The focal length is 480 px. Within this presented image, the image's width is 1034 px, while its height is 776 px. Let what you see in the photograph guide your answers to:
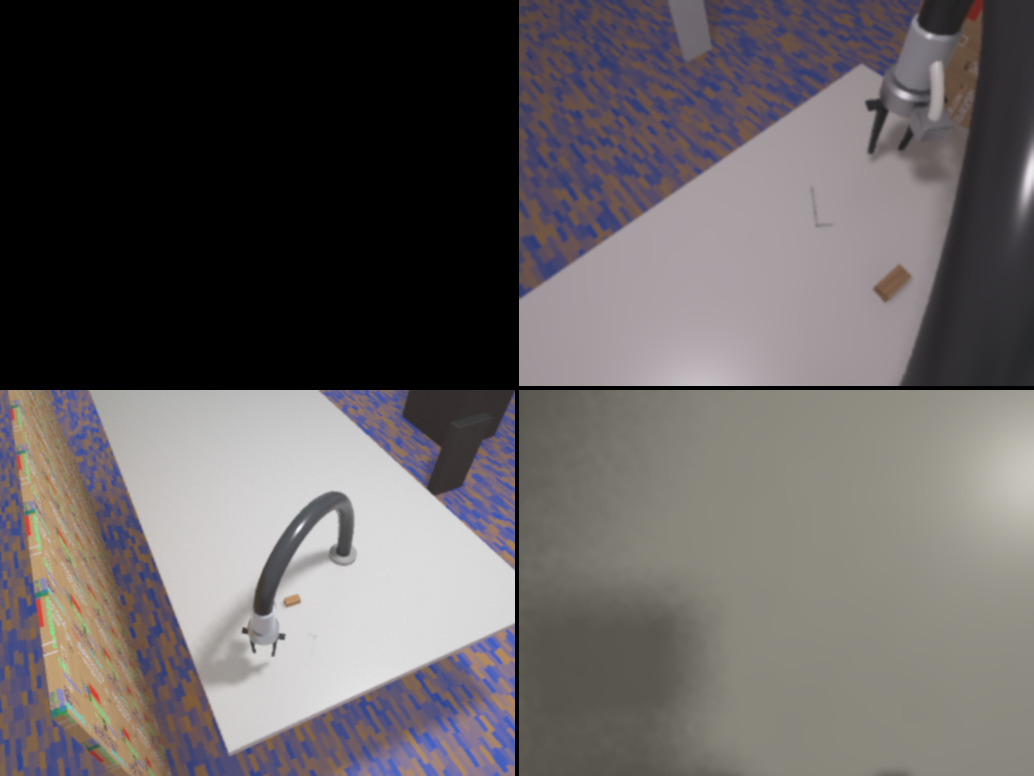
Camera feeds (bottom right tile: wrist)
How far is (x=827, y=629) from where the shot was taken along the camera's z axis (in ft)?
0.482

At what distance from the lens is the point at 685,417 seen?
5.95 inches

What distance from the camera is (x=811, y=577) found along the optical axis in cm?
14.7

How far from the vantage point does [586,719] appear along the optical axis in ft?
0.530

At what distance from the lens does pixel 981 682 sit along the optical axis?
0.457ft
